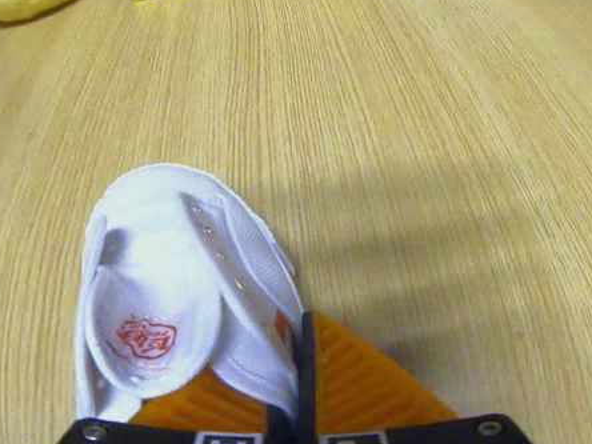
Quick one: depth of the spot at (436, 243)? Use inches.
8.5 inches

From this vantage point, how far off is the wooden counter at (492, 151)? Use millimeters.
244 millimeters

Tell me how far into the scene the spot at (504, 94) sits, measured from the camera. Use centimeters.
26.9 centimeters

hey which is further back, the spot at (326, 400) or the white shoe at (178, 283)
The white shoe at (178, 283)

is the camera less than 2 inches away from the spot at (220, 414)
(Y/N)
N

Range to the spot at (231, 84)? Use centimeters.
30.0 centimeters

